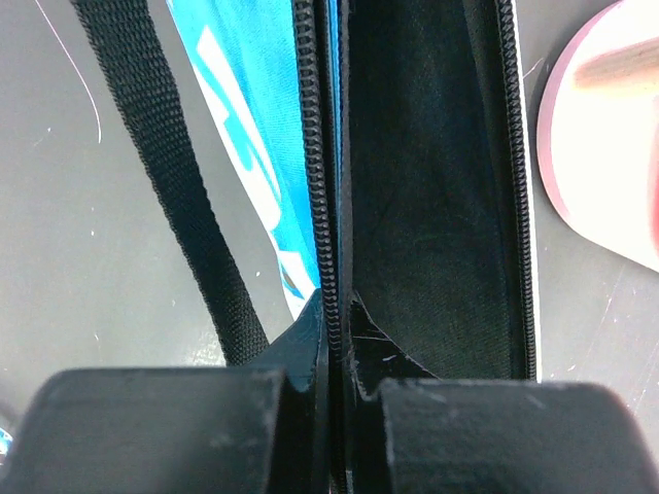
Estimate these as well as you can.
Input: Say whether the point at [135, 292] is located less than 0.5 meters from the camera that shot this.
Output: yes
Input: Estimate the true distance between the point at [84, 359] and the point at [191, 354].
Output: about 6.8 centimeters
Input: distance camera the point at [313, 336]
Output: about 9.8 centimeters
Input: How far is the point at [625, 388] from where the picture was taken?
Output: about 35.6 centimeters
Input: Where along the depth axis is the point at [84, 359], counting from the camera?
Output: about 26.4 centimeters
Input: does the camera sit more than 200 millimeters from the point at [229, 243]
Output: yes
